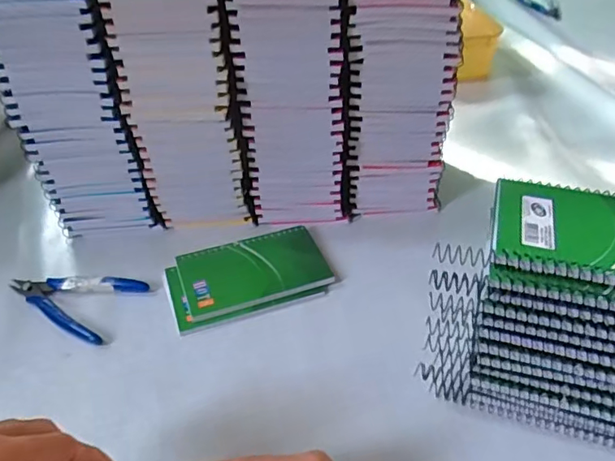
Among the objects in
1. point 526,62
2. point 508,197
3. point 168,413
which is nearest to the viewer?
point 508,197

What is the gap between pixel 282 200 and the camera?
1.761ft

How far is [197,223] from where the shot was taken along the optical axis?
0.553m

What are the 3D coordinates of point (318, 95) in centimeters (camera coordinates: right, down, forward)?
(1.0, -11.7, 46.2)

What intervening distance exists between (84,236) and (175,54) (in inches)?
8.77

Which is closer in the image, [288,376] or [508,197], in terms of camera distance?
[508,197]

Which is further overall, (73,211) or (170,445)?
(73,211)

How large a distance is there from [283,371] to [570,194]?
0.810 ft

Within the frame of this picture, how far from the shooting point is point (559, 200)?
0.351 meters

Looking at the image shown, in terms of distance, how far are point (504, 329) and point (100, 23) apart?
36.8 centimetres

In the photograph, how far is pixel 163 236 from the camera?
539mm

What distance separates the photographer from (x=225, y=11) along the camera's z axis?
411 millimetres

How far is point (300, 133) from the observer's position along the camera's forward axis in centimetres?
48.6

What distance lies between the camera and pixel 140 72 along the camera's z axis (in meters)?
0.437

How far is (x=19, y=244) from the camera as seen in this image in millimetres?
540

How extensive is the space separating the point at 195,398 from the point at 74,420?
0.086m

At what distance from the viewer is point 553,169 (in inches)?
24.52

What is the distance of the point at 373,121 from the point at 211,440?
1.000ft

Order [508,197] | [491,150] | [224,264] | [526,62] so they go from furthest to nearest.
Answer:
[526,62] > [491,150] > [224,264] > [508,197]

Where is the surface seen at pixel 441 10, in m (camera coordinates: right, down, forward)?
(0.106, -0.174, 0.422)

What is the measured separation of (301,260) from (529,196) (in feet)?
0.702

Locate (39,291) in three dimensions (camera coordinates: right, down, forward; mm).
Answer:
(-241, 55, 479)

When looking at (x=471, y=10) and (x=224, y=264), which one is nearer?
(x=224, y=264)
